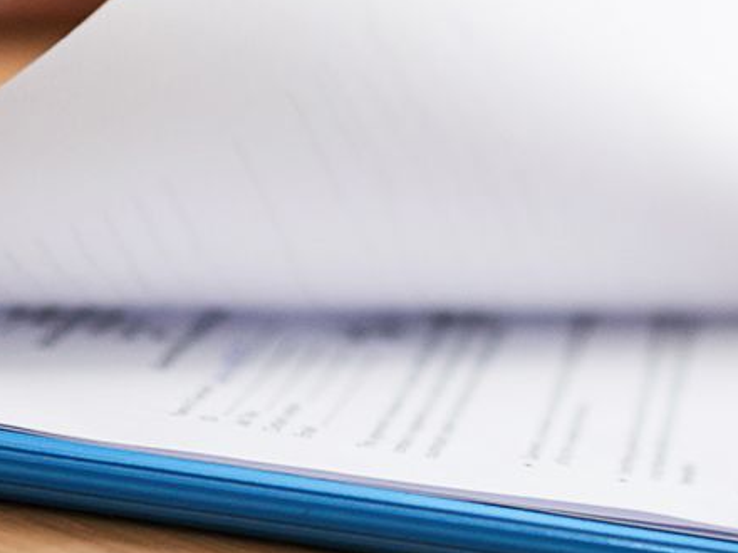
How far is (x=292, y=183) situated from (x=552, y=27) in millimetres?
92

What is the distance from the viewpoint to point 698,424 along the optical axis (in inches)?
17.9

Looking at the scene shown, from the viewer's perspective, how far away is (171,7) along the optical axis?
0.45 metres

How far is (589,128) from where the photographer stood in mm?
530

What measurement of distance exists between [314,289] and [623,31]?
122 mm

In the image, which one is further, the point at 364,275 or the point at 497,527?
the point at 364,275

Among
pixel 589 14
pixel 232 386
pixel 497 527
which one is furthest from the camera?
pixel 589 14

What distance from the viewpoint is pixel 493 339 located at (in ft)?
1.73

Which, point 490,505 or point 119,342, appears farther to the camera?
point 119,342

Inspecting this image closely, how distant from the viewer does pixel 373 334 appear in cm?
52

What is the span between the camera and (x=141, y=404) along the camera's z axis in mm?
432

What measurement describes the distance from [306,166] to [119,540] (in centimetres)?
14

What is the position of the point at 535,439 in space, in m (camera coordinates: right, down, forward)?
(0.04, 0.04, 0.43)

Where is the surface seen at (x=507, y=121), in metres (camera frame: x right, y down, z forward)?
(0.04, -0.04, 0.52)

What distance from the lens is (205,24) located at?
0.46m

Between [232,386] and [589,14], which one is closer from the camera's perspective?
[232,386]

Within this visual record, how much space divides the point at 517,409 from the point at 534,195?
0.09 meters

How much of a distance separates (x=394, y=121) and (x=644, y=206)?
9 centimetres

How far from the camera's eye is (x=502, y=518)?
38 centimetres

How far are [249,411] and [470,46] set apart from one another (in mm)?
130

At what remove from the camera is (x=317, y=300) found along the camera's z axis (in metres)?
0.52

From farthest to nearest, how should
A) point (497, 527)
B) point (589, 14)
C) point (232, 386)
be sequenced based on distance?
point (589, 14), point (232, 386), point (497, 527)

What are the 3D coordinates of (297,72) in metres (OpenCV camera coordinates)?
(-0.02, -0.05, 0.47)
